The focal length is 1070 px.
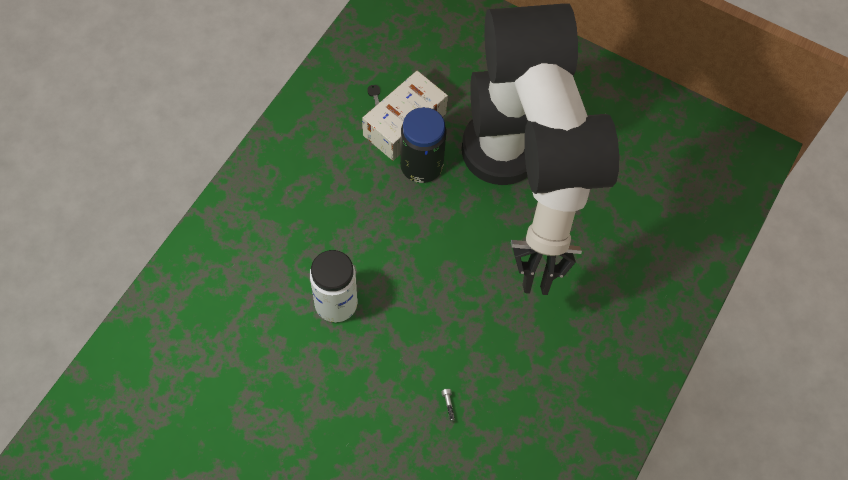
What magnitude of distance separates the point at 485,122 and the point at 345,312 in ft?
1.18

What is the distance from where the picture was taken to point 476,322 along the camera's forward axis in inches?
65.84

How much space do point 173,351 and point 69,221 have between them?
1175 mm

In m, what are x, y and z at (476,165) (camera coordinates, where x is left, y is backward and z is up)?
(-0.086, -1.755, 0.122)

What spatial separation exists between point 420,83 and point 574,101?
0.41 meters

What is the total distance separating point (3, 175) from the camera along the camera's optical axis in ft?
8.95

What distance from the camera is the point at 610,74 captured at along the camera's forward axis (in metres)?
1.88

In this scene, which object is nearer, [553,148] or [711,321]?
[553,148]

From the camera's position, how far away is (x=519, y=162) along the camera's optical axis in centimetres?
175.7

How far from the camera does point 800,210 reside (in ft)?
9.03

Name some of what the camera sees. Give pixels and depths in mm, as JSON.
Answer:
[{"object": "jar", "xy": [422, 145], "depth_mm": 1664}]

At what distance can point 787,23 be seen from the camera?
9.860ft

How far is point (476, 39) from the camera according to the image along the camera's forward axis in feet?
6.24

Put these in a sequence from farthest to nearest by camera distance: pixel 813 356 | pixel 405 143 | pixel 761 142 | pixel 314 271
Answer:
pixel 813 356 → pixel 761 142 → pixel 405 143 → pixel 314 271

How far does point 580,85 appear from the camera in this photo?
186.7cm

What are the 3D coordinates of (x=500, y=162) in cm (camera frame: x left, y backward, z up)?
(-12.6, -175.6, 12.7)

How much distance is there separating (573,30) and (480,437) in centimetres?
61.0

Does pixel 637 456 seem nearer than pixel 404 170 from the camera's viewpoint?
Yes
